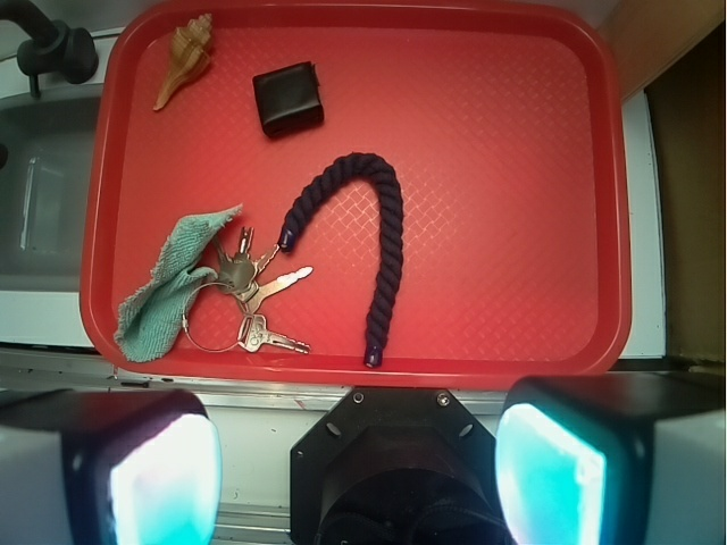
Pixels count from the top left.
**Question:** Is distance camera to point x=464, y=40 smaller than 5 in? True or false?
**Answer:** false

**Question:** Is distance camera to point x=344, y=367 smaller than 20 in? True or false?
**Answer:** true

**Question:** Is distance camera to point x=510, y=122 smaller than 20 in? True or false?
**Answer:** true

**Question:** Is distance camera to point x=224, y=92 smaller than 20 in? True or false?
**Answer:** true

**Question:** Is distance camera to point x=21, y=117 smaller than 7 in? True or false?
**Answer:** false

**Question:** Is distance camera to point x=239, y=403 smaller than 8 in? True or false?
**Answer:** false

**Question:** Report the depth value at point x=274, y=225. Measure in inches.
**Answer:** 11.9 in

